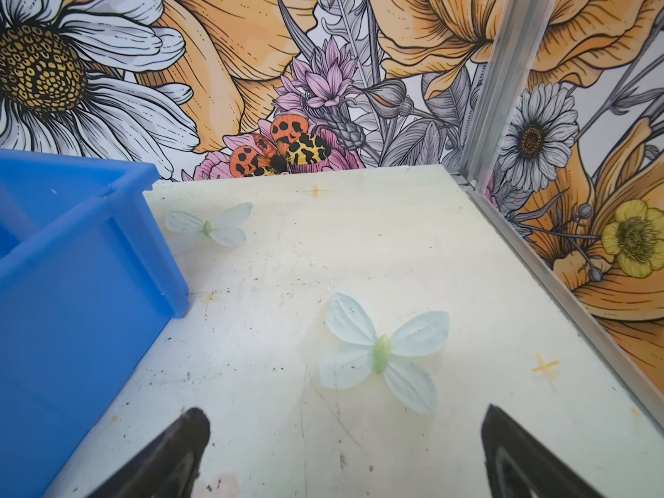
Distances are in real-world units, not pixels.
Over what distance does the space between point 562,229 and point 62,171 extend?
1.551 feet

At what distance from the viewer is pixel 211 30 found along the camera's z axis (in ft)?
1.082

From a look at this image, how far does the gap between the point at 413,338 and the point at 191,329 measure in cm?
18.2

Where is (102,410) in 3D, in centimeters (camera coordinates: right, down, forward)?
(-15.1, 10.0, 18.6)

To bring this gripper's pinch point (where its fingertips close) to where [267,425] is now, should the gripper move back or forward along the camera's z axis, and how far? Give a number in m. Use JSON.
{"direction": "forward", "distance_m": 0.088}

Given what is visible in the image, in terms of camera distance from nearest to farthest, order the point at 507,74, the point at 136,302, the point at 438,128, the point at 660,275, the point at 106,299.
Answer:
the point at 106,299 → the point at 136,302 → the point at 660,275 → the point at 507,74 → the point at 438,128

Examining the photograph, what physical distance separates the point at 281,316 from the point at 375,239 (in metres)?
0.131

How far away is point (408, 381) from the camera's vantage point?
19.6 cm

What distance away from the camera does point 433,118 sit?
1.362 feet

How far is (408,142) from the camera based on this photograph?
17.09 inches

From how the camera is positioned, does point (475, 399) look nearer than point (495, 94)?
Yes

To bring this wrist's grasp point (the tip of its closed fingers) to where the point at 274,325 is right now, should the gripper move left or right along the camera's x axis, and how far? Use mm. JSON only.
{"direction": "left", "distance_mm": 51}

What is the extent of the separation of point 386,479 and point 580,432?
0.132 metres

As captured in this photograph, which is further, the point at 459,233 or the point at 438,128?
the point at 438,128

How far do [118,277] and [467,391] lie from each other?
24.7cm

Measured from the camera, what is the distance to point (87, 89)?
0.355 meters

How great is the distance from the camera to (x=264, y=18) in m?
0.327

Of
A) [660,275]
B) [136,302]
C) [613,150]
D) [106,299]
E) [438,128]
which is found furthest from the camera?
[438,128]

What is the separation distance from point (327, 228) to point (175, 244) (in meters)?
0.168

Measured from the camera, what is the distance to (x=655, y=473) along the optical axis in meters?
0.153

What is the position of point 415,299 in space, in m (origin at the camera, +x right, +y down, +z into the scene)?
(0.076, 0.044, 0.248)

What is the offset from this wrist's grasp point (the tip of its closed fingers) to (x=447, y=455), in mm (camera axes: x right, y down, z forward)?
(67, 65, 70)

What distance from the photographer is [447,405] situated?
183 mm

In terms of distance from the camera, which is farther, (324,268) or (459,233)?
(459,233)

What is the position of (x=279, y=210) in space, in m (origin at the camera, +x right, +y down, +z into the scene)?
(-0.065, -0.044, 0.353)

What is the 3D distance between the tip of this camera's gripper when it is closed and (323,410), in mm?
105

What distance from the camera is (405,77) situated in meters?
0.376
